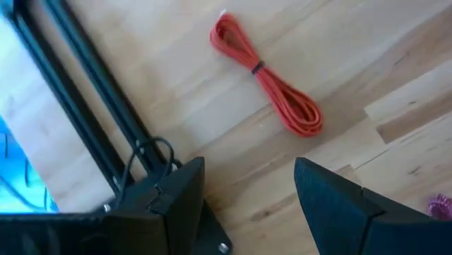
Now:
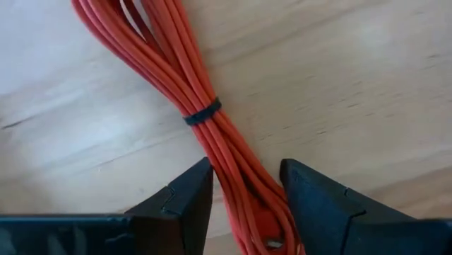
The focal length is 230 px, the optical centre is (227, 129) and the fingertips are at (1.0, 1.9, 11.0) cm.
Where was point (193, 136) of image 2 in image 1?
[257, 80]
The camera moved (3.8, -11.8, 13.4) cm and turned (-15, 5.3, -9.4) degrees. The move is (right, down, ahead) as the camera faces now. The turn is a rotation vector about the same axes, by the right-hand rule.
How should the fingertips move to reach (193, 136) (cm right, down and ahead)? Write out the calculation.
Same point in image 1: (257, 80)
Lens distortion: small
With the camera's turn undone = (257, 80) rotated by (15, -5.3, 9.4) degrees = (251, 17)
Parallax in y = 17 − 136 = -119 px
Pixels from centre = 17 − 129 = -112 px
Depth = (focal length × move down − pixels from centre × move ahead) ÷ parallax = (230 × (-11.8) − (-112) × 13.4) ÷ (-119) = (-2714 − (-1500.8)) ÷ (-119) = -1213.2 ÷ (-119) = 10.2 cm
Right of the camera = (x − centre x) × depth ÷ focal length = (193 − 227) × 10.2 ÷ 230 = -1.5 cm
Down from the camera = (y − centre y) × depth ÷ focal length = (136 − 129) × 10.2 ÷ 230 = 0.3 cm
From the fingertips = (right, down, depth) − fingertips = (-1.5, 0.3, 10.2) − (1.0, 1.9, 11.0) = (-2.5, -1.6, -0.8) cm
Would the fingertips close on that exact spot? maybe
